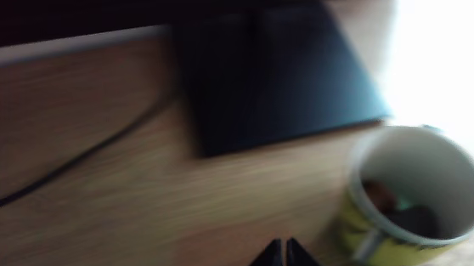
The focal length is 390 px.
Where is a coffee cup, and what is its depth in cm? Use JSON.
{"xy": [414, 199], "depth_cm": 31.6}
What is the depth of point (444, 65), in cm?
46.1
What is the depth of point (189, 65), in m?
0.43
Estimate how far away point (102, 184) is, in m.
0.34
